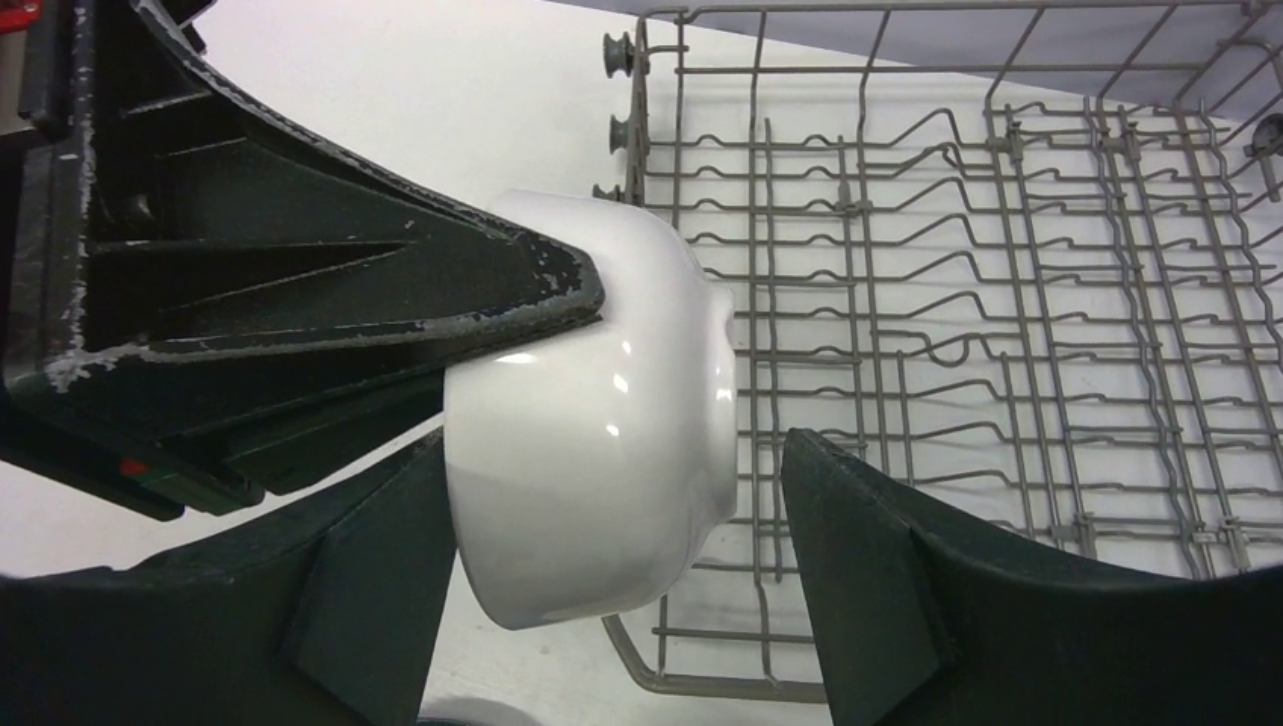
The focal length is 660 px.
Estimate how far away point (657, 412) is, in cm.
12.0
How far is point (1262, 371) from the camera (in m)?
0.425
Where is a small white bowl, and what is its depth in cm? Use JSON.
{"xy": [590, 416], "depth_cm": 11.8}
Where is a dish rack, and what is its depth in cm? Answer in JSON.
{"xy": [987, 241], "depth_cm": 47.5}
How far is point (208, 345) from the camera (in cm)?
9.8
